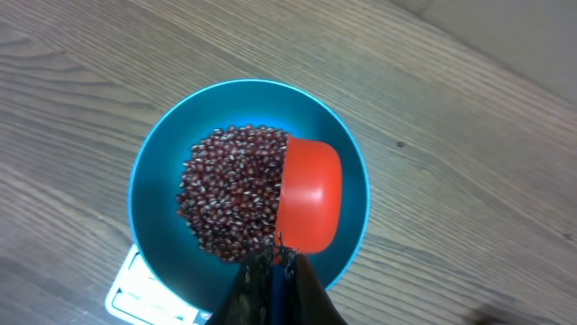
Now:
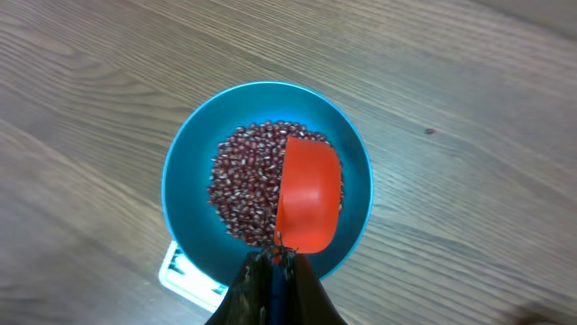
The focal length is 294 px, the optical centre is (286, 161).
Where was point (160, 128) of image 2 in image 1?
[111, 125]
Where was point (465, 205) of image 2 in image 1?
[431, 215]
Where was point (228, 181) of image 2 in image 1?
[202, 189]
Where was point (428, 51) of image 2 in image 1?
[399, 67]
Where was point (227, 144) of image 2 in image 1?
[202, 147]
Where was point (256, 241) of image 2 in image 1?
[233, 256]
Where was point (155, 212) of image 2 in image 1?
[100, 224]
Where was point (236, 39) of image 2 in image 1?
[208, 33]
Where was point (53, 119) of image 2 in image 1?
out of view
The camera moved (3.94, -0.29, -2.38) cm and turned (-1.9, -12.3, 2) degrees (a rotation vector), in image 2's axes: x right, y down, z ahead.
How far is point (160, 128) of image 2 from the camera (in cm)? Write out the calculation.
Match in image 1: (111, 125)
Lens distortion: small
Corrected for the turn = (111, 125) rotated by (1.9, 12.3, -2) degrees = (186, 123)
Disparity in x = 186 − 160 = 26 px
Pixels from centre = 186 − 286 = -100 px
Depth = (focal length × move right − pixels from centre × move ahead) / disparity = (294 × 3.94 − (-100) × (-2.38)) / 26 = (1158.36 − 238) / 26 = 920.36 / 26 = 35.4 cm
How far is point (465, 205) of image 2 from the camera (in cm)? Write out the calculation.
Match in image 1: (431, 215)
Lens distortion: small
Corrected for the turn = (431, 215) rotated by (1.9, 12.3, -2) degrees = (521, 205)
Disparity in x = 521 − 465 = 56 px
Pixels from centre = 521 − 286 = 235 px
Depth = (focal length × move right − pixels from centre × move ahead) / disparity = (294 × 3.94 − 235 × (-2.38)) / 56 = (1158.36 − (-559.3)) / 56 = 1717.66 / 56 = 30.7 cm
